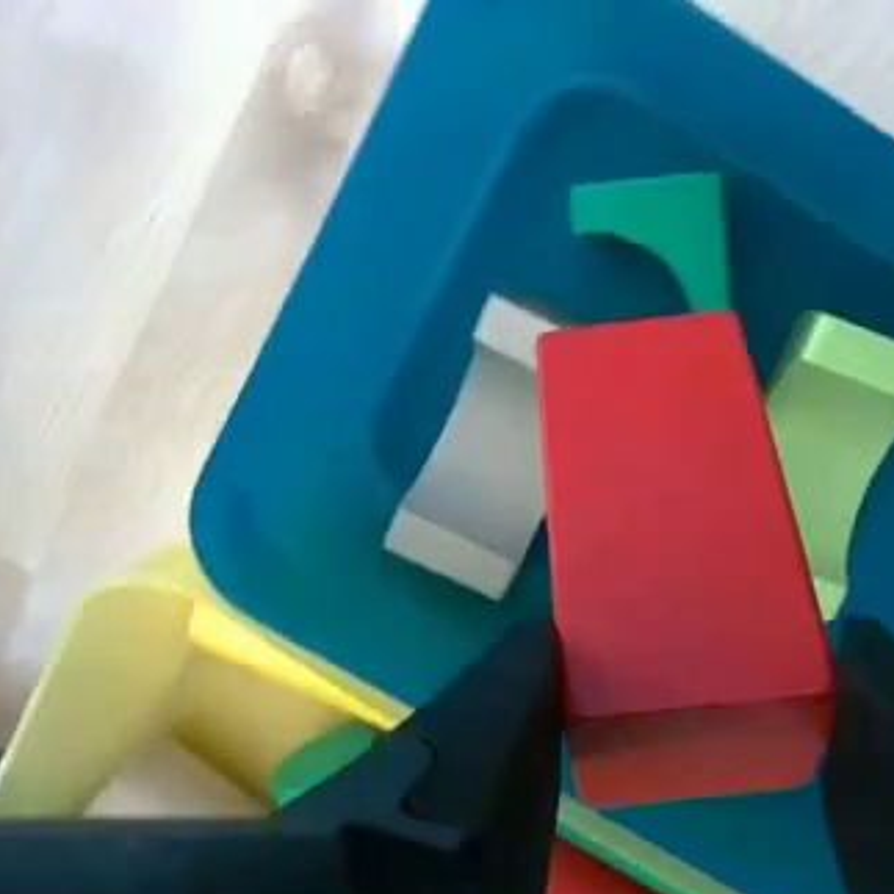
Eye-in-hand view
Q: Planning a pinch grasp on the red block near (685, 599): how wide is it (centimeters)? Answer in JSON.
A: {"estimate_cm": 2.9}
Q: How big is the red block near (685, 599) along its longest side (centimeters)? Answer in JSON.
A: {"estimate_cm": 6.4}
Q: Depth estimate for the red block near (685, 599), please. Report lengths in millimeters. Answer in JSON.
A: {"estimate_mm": 102}
